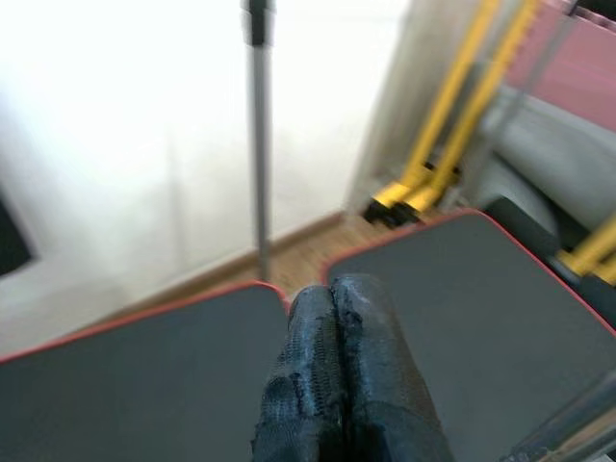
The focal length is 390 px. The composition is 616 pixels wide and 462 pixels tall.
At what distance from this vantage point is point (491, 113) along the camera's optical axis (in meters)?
0.98

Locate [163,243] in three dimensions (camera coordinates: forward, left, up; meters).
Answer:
(0.804, 0.306, -0.031)

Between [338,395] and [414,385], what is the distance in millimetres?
13

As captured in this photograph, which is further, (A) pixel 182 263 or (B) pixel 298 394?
(A) pixel 182 263

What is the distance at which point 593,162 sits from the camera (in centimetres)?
91.9

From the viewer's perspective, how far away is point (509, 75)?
931mm

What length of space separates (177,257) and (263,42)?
0.58m

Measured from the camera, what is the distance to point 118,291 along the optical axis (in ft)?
2.70

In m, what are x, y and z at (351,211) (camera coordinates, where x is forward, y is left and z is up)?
(1.212, -0.126, 0.053)

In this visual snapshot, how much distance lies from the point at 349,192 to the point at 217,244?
43.4 cm

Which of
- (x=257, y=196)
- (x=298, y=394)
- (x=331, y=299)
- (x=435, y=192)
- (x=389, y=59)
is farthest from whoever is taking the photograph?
(x=435, y=192)

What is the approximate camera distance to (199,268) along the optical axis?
94.3 centimetres

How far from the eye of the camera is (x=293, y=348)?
73 millimetres

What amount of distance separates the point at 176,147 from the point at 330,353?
0.65 meters

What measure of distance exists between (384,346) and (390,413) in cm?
1.2

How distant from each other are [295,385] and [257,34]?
40.4 centimetres

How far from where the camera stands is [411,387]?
2.47 inches

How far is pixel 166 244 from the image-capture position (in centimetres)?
81.5

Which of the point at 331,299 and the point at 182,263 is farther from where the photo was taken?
the point at 182,263

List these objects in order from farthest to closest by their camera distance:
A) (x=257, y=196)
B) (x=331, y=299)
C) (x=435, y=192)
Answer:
(x=435, y=192), (x=257, y=196), (x=331, y=299)

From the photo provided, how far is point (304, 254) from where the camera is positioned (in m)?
1.07

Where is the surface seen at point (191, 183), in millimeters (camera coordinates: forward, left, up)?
(736, 227, 85)

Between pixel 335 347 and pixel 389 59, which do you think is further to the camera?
pixel 389 59
